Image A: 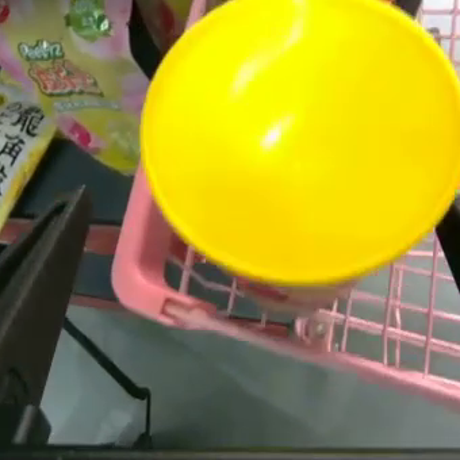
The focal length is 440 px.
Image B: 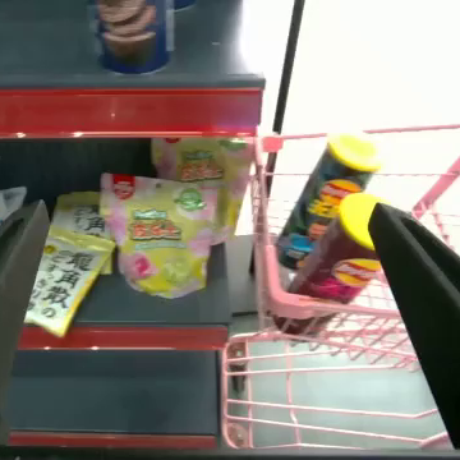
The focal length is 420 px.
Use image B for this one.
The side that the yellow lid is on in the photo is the right.
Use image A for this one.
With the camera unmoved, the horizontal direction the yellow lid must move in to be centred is left.
